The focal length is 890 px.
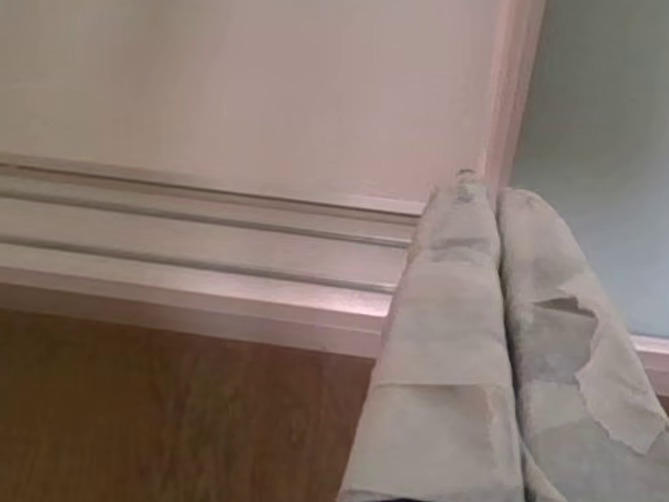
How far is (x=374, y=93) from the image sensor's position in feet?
2.504

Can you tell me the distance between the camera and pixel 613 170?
18.38 inches

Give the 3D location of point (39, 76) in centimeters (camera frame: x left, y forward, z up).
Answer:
(25.6, 79.2, 15.2)

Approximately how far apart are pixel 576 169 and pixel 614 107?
0.184 ft

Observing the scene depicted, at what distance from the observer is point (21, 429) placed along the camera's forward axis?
2.387 feet

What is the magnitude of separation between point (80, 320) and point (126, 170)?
0.442ft

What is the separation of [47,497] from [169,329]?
0.161 metres

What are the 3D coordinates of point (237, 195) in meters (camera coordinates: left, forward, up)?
(0.077, 0.734, 0.045)

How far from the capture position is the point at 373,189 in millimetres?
729

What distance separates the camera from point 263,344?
75.0 centimetres

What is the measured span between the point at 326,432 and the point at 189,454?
0.110 meters

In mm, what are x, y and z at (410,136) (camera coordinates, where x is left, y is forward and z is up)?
(-67, 747, 96)

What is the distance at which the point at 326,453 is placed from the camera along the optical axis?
703 mm

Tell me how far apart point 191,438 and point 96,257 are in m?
0.163

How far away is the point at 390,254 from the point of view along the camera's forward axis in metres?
0.693

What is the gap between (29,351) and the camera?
0.759 metres

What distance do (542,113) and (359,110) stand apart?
0.340 metres

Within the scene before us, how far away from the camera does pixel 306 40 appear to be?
788mm
